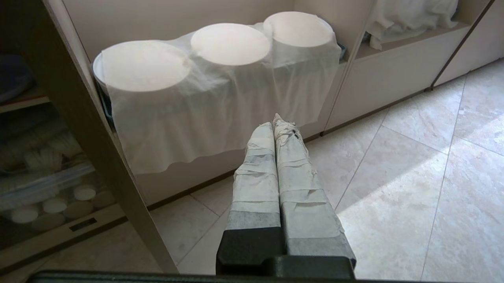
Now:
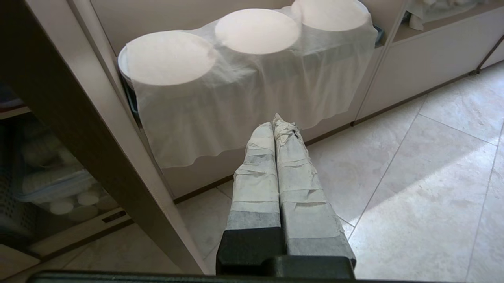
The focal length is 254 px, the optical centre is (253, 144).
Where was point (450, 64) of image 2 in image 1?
[407, 81]
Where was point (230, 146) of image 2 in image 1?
[204, 152]
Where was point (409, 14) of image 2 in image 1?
[369, 35]
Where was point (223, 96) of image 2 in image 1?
[197, 103]
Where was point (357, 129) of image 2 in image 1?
[326, 139]
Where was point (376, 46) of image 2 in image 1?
[340, 62]
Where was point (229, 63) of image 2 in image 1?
[203, 73]
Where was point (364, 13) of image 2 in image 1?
[329, 32]
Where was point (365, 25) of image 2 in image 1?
[330, 43]
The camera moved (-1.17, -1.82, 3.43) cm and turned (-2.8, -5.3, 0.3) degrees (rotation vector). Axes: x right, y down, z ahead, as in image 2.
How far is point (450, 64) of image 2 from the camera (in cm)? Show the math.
Match in image 1: (407, 81)
Lens distortion: small
Without the rotation = (407, 81) rotated by (2.8, 5.3, -0.3) degrees = (443, 62)
Disparity in x = 443 − 450 = -7 px, too small to triangulate
Estimated depth ≈ 120.8 cm
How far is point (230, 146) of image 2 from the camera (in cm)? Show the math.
Match in image 1: (204, 152)
Lens distortion: small
Without the rotation = (204, 152) rotated by (2.8, 5.3, -0.3) degrees = (228, 140)
Disparity in y = 140 − 146 = -6 px, too small to triangulate
Estimated depth ≈ 82.9 cm
